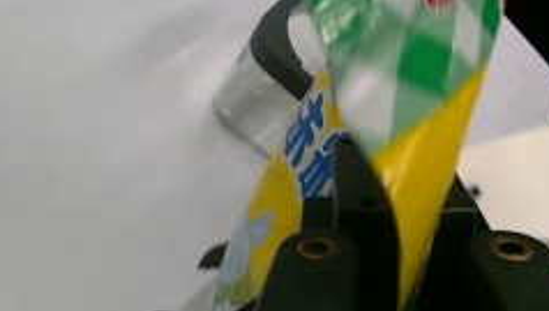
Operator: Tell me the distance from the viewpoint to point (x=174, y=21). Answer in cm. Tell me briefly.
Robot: Measured from the camera, point (x=174, y=21) is 33.6 cm away.
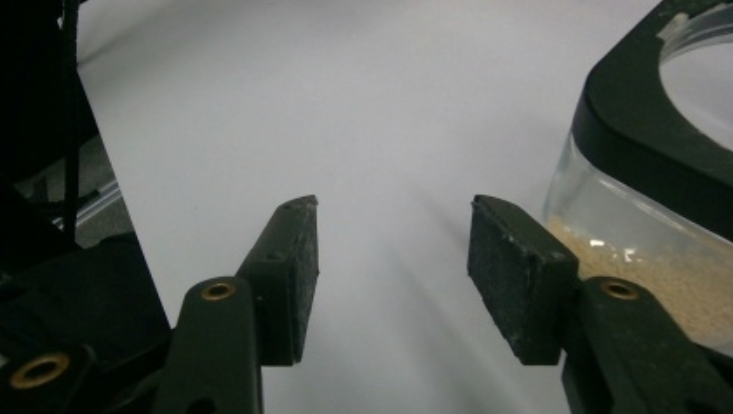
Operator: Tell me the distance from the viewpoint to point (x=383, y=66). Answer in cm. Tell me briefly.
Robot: Measured from the camera, point (x=383, y=66) is 23.2 cm away.
